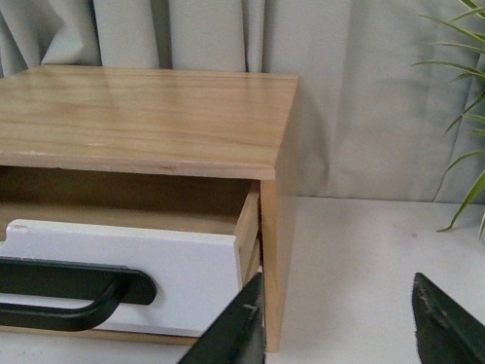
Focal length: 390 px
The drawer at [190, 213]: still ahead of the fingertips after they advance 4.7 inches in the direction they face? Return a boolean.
true

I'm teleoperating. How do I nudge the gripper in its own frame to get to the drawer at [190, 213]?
left 0.112 metres, down 0.127 metres, forward 0.229 metres

